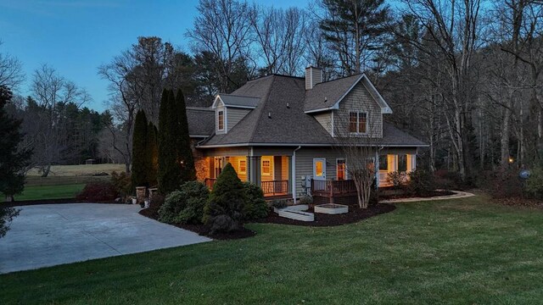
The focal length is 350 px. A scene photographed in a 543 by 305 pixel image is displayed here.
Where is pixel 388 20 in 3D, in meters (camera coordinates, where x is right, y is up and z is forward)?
(8.93, 10.10, 26.73)

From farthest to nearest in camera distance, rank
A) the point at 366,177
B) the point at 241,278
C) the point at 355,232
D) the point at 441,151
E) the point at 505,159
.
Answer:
the point at 441,151 > the point at 505,159 > the point at 366,177 > the point at 355,232 > the point at 241,278

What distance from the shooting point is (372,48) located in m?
28.6

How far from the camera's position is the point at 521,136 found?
912 inches

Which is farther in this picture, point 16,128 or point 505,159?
point 505,159

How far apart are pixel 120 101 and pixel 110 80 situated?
4480mm

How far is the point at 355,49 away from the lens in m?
27.6

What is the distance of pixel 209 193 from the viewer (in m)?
12.4

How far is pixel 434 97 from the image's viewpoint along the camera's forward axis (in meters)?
31.0

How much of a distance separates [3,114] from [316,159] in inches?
503

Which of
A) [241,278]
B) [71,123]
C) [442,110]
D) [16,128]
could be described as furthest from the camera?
[71,123]

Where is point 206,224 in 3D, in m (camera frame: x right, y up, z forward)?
(-1.99, -2.23, 10.71)

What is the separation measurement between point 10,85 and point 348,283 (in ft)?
100

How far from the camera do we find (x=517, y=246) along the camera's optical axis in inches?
315

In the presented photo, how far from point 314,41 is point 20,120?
27.8 meters

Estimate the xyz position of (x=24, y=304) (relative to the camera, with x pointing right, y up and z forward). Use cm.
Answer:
(-367, -226, 518)

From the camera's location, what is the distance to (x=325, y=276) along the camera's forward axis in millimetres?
6043

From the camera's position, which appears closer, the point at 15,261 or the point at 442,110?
the point at 15,261

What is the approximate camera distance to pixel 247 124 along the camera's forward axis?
1717cm

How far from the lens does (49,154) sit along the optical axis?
3002cm

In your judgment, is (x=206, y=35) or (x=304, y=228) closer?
(x=304, y=228)

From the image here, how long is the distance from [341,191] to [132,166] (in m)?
11.6

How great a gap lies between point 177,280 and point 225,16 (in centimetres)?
2787
